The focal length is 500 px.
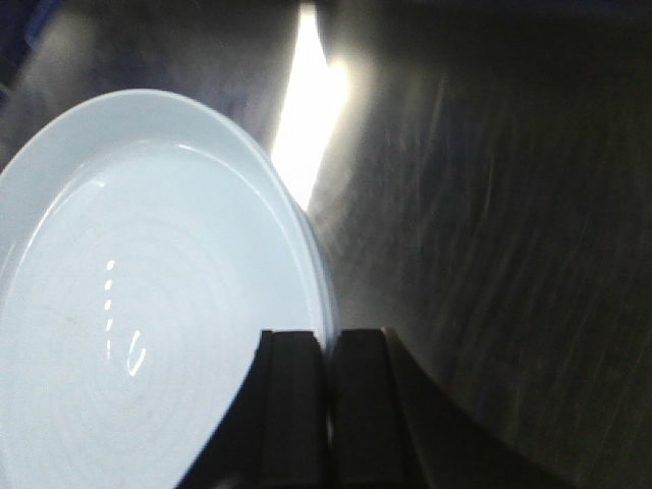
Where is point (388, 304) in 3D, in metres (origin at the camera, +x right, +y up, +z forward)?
(0.034, -0.041, 0.273)

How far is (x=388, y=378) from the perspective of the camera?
0.096 metres

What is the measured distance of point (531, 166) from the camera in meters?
0.278

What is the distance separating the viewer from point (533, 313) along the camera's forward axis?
0.246m

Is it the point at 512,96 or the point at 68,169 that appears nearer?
the point at 68,169

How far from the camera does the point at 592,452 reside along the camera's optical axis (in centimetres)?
21.6

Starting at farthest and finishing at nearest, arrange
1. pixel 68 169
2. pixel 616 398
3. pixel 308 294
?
pixel 616 398 → pixel 68 169 → pixel 308 294

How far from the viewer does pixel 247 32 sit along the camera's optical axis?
40.6 cm

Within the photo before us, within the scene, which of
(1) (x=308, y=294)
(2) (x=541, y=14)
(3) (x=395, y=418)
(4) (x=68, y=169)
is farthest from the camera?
(2) (x=541, y=14)

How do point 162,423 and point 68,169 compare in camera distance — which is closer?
point 162,423

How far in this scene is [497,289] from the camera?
0.256 metres

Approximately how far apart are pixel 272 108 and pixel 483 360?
8.83 inches

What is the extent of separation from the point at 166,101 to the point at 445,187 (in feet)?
0.582

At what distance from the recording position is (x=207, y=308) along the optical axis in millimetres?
160

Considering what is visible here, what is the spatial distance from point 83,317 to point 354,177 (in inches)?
7.28

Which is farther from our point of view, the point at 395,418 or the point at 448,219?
the point at 448,219

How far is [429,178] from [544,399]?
132 millimetres

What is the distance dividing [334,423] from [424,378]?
0.020m

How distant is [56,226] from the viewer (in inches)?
7.39

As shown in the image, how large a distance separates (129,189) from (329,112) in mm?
195

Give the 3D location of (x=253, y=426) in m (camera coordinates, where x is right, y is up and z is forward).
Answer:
(-0.012, -0.033, 0.085)

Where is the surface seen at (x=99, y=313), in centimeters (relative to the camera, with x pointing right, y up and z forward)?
(-7.8, -2.9, 17.7)

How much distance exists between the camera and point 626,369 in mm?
224
